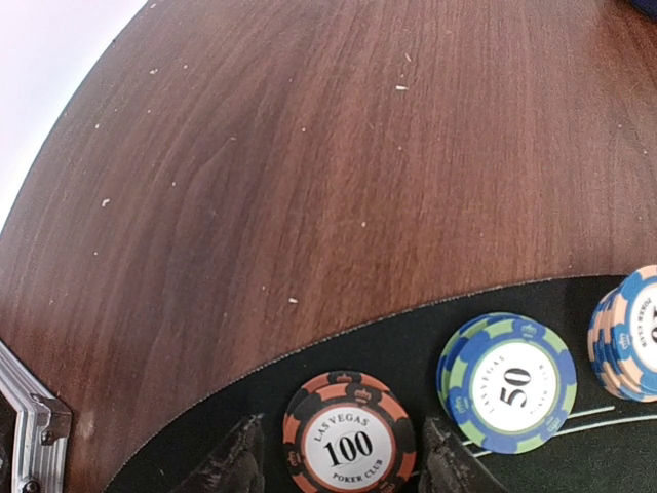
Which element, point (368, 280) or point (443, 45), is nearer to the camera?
point (368, 280)

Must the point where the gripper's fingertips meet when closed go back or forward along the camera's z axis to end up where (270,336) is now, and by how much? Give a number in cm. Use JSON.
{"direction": "forward", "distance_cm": 2.7}

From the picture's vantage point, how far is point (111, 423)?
0.12 meters

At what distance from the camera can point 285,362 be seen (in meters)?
0.11

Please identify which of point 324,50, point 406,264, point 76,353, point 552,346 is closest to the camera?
point 552,346

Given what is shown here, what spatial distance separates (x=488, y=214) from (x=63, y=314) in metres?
0.22

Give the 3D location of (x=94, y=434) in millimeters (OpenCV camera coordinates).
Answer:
(-116, 85, 122)

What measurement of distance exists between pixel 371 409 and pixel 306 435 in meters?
0.02

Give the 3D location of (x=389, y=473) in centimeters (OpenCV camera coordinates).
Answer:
(1.5, 6.2, 8.6)

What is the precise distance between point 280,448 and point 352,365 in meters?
0.04

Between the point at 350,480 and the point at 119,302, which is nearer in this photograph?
the point at 350,480

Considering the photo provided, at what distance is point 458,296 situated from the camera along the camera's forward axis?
0.11m

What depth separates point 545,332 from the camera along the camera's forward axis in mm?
88

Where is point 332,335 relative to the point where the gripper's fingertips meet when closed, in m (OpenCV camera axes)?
(-0.003, -0.026, 0.022)

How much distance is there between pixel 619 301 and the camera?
7.8 cm

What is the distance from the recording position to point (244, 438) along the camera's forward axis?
0.261 ft

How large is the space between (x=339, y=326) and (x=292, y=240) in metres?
0.04

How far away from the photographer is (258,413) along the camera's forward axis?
108 mm

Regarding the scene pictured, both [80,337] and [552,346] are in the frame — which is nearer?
[552,346]

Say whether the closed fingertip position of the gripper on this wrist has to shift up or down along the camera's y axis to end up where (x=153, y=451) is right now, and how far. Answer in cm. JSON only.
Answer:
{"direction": "down", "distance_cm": 2.5}

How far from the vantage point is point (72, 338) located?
14.4 cm

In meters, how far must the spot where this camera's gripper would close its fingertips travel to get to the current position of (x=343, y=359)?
0.03

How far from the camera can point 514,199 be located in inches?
4.58

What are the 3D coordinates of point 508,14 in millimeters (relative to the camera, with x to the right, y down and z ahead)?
(100, -142, 152)

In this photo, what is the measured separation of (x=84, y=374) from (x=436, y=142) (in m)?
0.20

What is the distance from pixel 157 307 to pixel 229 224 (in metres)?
0.05

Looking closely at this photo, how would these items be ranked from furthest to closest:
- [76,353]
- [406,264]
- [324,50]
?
[324,50] > [76,353] > [406,264]
